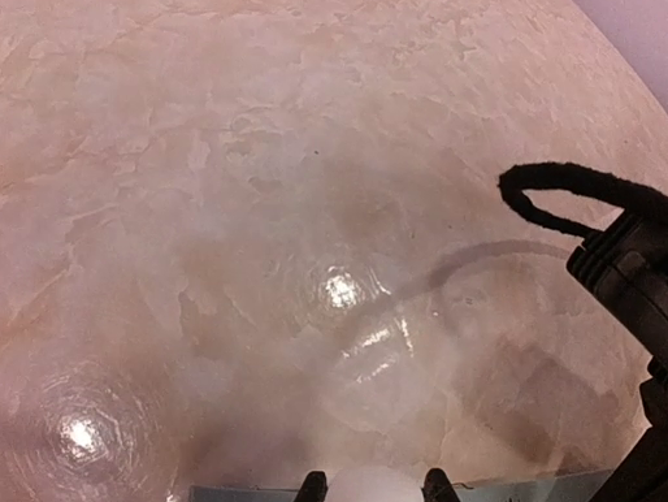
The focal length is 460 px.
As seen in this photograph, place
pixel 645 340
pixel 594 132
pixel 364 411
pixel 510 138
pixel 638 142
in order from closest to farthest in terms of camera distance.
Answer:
1. pixel 645 340
2. pixel 364 411
3. pixel 510 138
4. pixel 594 132
5. pixel 638 142

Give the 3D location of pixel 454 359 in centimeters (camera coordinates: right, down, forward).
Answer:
(4.4, 4.0, 16.3)

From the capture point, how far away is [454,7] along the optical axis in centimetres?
29.5

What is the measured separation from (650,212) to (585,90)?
312 millimetres

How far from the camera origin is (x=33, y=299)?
118 mm

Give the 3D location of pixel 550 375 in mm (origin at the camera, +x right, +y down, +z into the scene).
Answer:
(92, 53, 176)

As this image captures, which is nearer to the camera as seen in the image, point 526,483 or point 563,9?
point 526,483

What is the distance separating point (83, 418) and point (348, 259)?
10.3cm

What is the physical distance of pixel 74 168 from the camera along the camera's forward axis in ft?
0.46

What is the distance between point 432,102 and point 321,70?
0.06m

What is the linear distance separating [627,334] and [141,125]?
9.92 inches

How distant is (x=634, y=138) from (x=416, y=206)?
0.897ft

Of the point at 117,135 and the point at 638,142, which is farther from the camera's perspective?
the point at 638,142

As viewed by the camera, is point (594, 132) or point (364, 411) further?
point (594, 132)

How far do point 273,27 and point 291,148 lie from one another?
0.08 meters

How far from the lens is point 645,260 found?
78 millimetres

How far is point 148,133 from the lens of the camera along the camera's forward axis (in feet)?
0.52

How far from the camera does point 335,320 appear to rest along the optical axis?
15.3 centimetres

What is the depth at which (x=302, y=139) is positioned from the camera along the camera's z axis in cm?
18.2

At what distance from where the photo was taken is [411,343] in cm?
15.9

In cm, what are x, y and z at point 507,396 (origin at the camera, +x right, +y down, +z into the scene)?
(6.7, 5.6, 16.4)

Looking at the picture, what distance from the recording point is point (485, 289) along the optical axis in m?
0.18

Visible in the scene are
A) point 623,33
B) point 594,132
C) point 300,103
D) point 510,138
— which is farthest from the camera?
point 623,33
